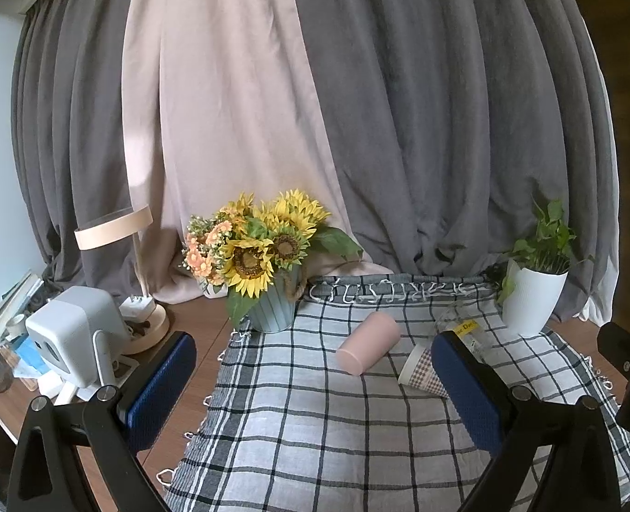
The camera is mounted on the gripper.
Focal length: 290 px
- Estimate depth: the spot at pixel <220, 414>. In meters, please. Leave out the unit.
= 0.379
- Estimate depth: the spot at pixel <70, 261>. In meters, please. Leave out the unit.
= 0.730
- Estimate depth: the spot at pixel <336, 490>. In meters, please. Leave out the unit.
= 0.263
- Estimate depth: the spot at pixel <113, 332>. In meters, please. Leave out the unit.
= 0.393
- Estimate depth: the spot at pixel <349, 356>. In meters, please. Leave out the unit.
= 0.440
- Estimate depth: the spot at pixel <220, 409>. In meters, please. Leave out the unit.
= 0.389
